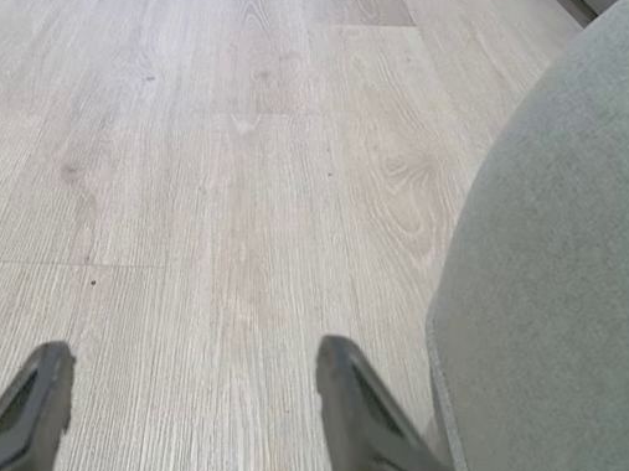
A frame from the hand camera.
Q: 300 millimetres: is the point at (204, 396) farther than that from the camera? Answer yes or no.
A: Yes.
Q: In three-dimensional space, how far apart are the point at (281, 288) and the point at (284, 15) (millimeters)? No need to be exact. Say it as you would aloud.
A: Six hundred eighty-five millimetres.
Q: Is the point at (281, 288) further back in the scene than the point at (154, 187)? Answer yes or no.
A: No.
Q: Depth reading at the point at (526, 192) (millimeters)? No need to be exact. Say it as you would aloud.
A: Three hundred fourteen millimetres.
Q: I'm trying to figure out how much farther back the point at (284, 15) is than the point at (222, 143). Any idea (millimeters)? No need to be exact. Say it as you would aloud.
A: Three hundred thirty-five millimetres.
Q: Compute the depth of the point at (238, 355) in camera coordinates. Report lengths in millimeters. No need to be exact. Say it as you would aloud.
A: Five hundred thirty-nine millimetres.
Q: Based on this photo, what's the distance between the point at (222, 143) and the point at (526, 192) (millimeters)? No need to be exact. Say it as you would aloud.
A: Five hundred thirty-seven millimetres.
